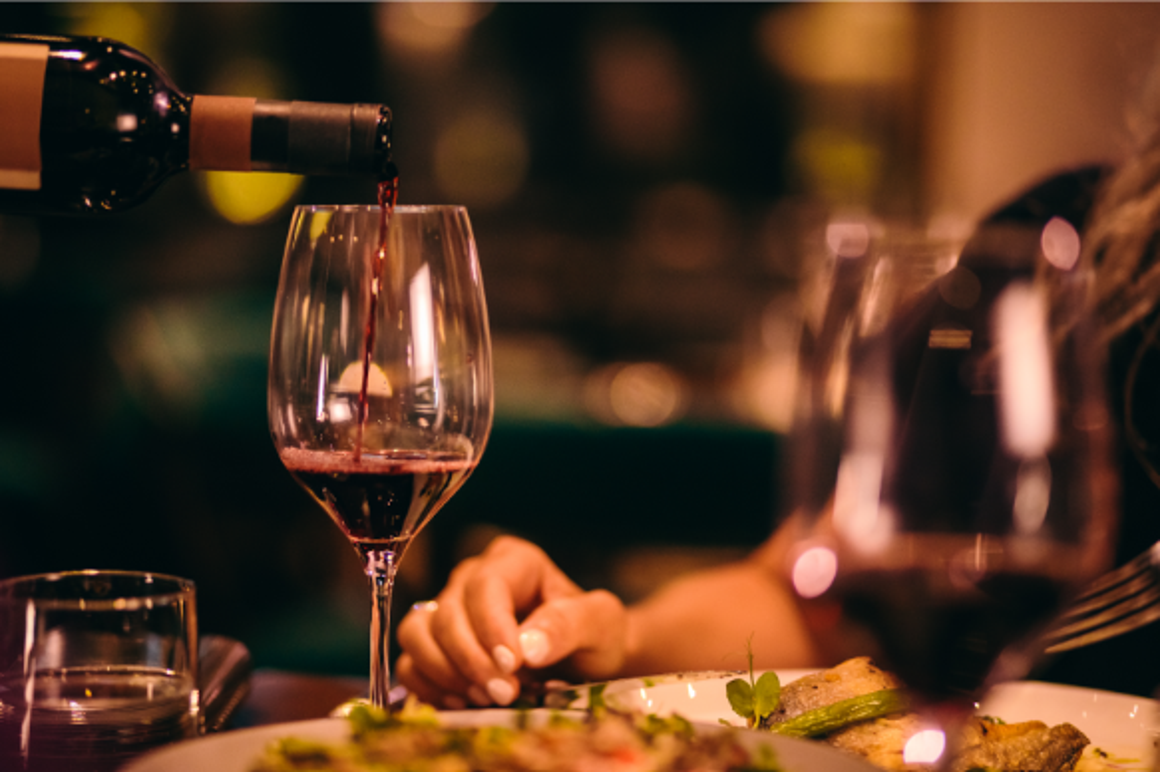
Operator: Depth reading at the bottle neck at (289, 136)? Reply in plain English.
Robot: The camera is 701mm from the bottle neck at (289, 136).
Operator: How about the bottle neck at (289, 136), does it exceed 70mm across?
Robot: No.
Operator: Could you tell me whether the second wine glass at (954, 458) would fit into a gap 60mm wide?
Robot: No.
